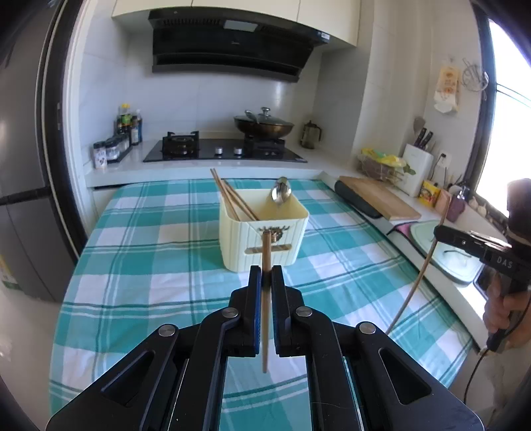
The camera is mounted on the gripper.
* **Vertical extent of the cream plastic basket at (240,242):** 12.1 centimeters.
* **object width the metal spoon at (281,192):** 5.3 centimeters.
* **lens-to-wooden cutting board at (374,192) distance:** 69.8 centimeters.
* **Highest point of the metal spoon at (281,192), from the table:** 14.6 centimeters.
